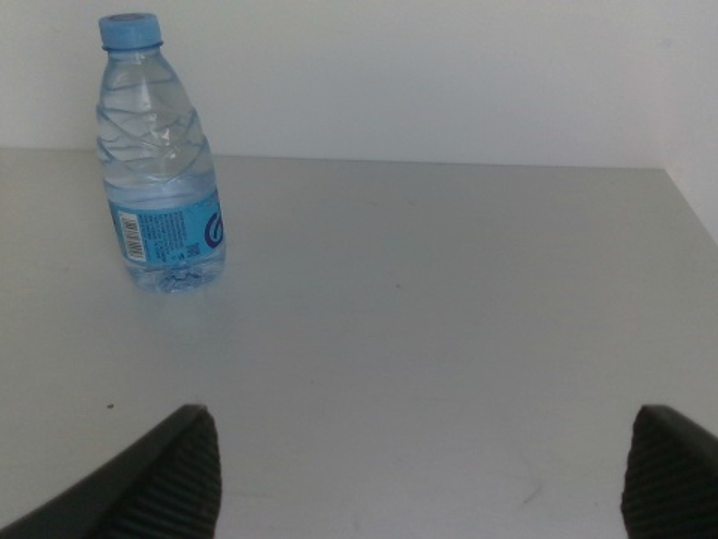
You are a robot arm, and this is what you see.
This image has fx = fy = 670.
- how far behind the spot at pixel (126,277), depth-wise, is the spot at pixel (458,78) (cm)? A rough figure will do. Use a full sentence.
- From the camera, the spot at pixel (458,78) is more distant than the spot at pixel (126,277) by 13 centimeters.
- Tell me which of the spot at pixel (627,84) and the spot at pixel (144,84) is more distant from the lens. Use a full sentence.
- Looking at the spot at pixel (627,84) and the spot at pixel (144,84), the one further back is the spot at pixel (627,84).
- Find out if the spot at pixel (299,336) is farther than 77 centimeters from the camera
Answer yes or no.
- no
